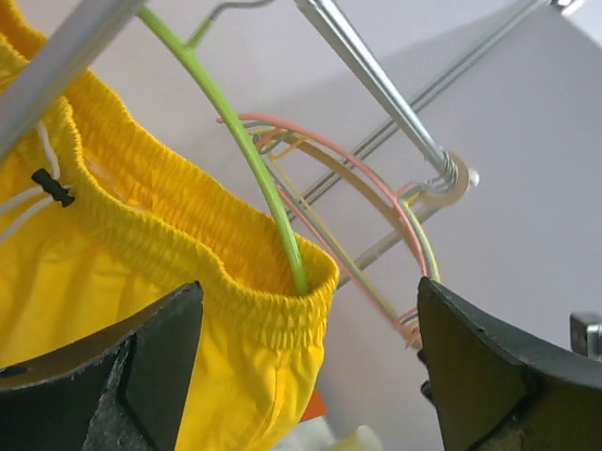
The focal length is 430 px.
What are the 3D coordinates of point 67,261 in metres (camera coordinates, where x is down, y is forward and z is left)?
(0.023, 0.266, 0.144)

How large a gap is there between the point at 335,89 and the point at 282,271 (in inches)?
24.84

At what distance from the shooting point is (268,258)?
0.859 feet

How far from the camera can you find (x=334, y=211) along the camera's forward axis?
106.8 cm

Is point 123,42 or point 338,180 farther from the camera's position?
point 338,180

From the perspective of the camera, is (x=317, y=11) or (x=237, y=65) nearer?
(x=317, y=11)

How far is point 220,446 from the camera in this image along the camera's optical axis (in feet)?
0.884

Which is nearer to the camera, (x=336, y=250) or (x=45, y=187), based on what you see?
(x=45, y=187)

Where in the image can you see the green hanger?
(245, 150)

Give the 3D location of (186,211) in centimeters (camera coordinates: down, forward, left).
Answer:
(-0.8, 26.8, 7.2)

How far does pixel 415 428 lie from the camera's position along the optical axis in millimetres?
907

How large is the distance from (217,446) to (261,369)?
0.067m

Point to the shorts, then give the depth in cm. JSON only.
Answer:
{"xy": [103, 290], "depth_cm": 26.4}

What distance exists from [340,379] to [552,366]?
3.260 feet

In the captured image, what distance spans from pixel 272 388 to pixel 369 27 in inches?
25.20

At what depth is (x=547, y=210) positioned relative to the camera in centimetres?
83.6

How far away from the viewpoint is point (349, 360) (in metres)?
1.000

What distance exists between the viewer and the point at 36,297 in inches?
10.72

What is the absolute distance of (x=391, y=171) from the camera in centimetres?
99.9
